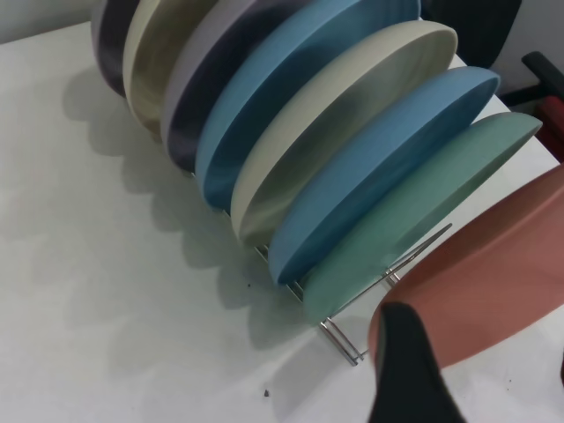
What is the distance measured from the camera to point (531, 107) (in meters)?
1.298

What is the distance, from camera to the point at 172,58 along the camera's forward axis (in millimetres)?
348

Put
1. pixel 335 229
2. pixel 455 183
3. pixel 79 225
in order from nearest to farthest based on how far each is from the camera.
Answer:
pixel 455 183, pixel 335 229, pixel 79 225

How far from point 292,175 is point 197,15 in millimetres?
131

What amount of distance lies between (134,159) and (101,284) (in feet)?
0.346

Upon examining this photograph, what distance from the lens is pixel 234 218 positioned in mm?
334

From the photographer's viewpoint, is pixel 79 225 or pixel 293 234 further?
pixel 79 225

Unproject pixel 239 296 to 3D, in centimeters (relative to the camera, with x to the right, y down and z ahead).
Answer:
(-3.6, 5.9, 39.9)

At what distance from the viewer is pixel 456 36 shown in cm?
34.1

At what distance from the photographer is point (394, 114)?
280 mm

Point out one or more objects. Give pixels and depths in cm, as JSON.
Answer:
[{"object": "teal plate", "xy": [414, 220], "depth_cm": 26.6}]

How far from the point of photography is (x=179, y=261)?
15.44 inches

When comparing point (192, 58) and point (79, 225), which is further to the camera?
point (79, 225)

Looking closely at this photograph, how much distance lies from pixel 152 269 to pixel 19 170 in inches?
4.43

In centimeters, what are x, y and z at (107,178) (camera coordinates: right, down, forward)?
(-13.3, -2.9, 39.9)

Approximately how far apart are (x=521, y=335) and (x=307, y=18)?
368 mm

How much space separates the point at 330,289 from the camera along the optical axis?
303 mm

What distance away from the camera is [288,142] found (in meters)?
0.283
